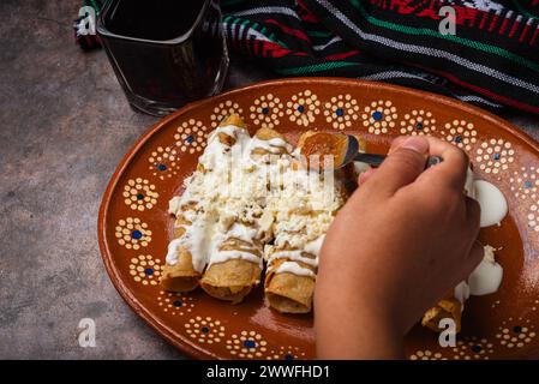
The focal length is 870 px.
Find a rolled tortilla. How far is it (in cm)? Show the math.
Position in the image: (300, 239)
Edge pixels: (283, 311), (312, 131)
Size in the image = √((312 - 283)² + (311 - 131)²) = 182 px
True size ≈ 11.3 cm
Distance from the camera = focal length × true size / size in the image = 870 × 11.3 / 182 = 54.0 cm
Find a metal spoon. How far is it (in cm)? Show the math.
Position in the image: (372, 157)
Edge pixels: (345, 154), (439, 162)
Size in the image = √((439 - 345)² + (162 - 154)²) = 94 px
True size ≈ 6.1 cm
Distance from the camera = focal length × true size / size in the image = 870 × 6.1 / 94 = 56.5 cm
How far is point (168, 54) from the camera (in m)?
0.587
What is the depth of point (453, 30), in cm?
62.0
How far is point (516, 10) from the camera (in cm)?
62.3
